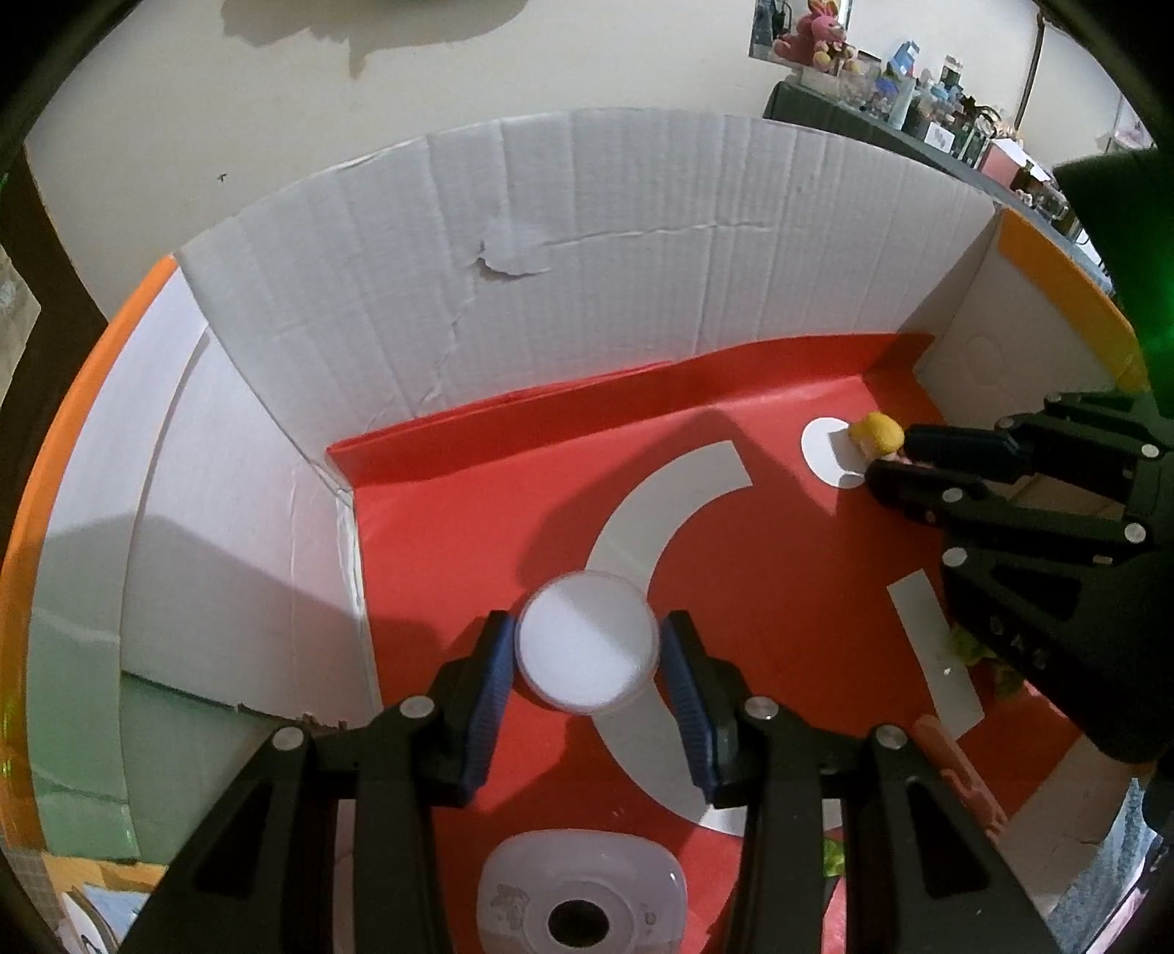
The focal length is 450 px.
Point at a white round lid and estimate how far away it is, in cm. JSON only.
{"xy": [588, 637], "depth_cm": 11.3}
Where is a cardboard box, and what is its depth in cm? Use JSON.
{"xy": [813, 243], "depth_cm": 11.2}
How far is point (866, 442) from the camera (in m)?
0.147
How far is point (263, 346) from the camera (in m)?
0.087
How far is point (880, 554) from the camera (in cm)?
13.8
